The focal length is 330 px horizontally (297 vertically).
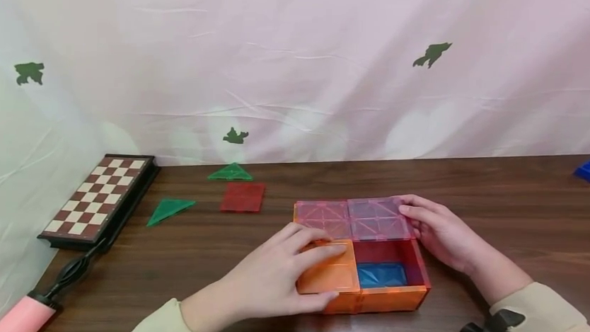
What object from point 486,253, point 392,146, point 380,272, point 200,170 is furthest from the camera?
point 200,170

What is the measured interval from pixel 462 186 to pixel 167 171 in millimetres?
585

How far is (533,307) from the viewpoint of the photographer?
362 mm

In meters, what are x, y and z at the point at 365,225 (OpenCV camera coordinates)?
(0.098, 0.091, 0.455)

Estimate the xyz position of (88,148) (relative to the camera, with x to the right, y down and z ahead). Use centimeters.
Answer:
(-42.5, -4.0, 65.0)

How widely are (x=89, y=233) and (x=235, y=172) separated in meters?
0.290

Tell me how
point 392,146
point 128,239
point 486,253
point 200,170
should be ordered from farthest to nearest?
1. point 200,170
2. point 392,146
3. point 128,239
4. point 486,253

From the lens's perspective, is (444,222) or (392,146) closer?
(444,222)

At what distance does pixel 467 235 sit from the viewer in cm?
42.0

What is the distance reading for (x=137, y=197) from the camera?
0.623m

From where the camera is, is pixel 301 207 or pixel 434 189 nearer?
pixel 301 207

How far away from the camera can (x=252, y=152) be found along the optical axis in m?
0.657

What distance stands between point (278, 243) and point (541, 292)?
0.988 feet

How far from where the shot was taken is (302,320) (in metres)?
0.428

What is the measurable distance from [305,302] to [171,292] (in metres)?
0.258

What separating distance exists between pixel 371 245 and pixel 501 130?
321mm

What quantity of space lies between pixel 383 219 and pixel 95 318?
0.457 metres

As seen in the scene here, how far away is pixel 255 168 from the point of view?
67.9 centimetres

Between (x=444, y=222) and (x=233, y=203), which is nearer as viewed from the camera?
(x=444, y=222)

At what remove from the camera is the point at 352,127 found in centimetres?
59.4

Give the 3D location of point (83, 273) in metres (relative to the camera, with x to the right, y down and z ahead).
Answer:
(-0.347, 0.195, 0.497)

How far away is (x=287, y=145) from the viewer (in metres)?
0.634

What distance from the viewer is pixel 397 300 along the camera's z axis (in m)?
0.392
